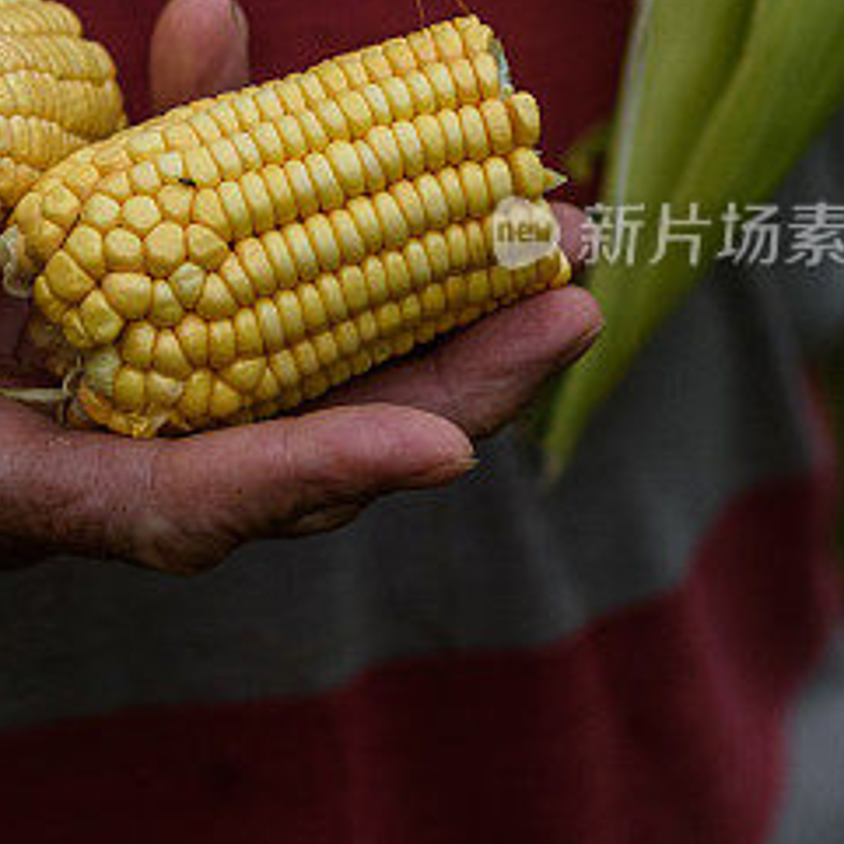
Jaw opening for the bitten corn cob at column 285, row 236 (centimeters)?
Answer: 4.8 centimeters
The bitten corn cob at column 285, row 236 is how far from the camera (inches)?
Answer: 23.7 inches
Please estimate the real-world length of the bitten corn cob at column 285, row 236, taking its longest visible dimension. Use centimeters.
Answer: 8.5 centimeters
